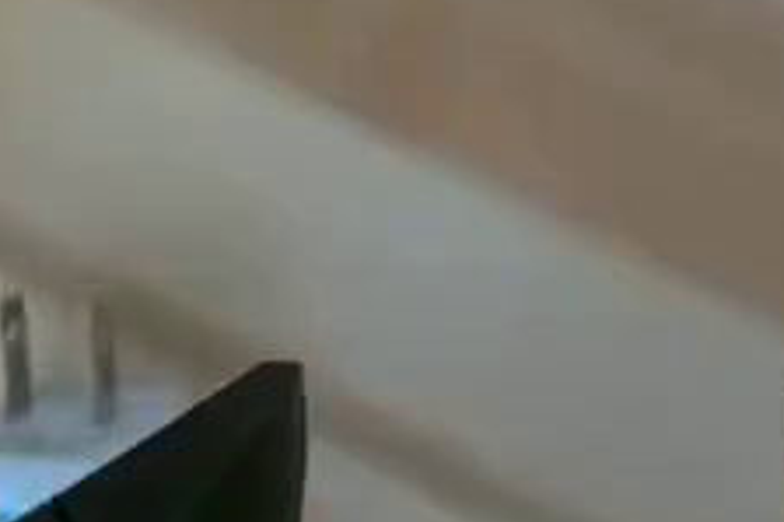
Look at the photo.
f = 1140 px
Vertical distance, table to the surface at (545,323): 0.0 inches
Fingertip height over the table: 1.8 inches
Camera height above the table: 5.8 inches
